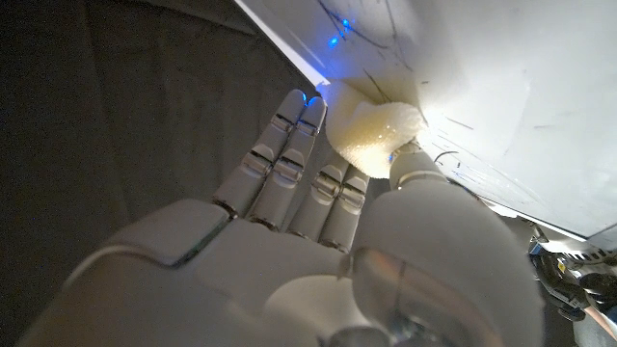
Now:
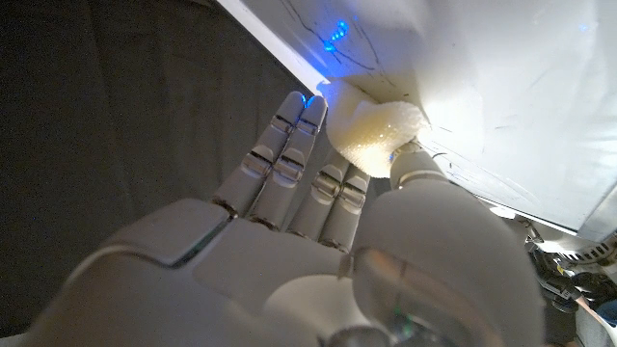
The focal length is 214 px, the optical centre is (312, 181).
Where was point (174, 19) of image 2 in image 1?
[174, 33]
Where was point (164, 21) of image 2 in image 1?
[164, 35]
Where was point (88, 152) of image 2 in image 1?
[85, 167]
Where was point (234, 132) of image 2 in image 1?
[234, 143]
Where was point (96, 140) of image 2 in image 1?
[94, 154]
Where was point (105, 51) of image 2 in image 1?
[104, 66]
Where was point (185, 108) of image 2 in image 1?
[185, 120]
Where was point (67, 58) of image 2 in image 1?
[64, 73]
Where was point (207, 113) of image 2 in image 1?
[207, 124]
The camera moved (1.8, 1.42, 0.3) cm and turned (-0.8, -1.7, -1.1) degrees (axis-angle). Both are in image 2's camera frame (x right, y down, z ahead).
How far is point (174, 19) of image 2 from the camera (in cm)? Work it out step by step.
Match in image 1: (174, 33)
Lens distortion: small, but non-square pixels can throw off triangulation
Depth ≈ 39.8 cm
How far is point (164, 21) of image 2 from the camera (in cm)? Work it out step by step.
Match in image 1: (164, 35)
Lens distortion: small, but non-square pixels can throw off triangulation
Depth ≈ 39.4 cm
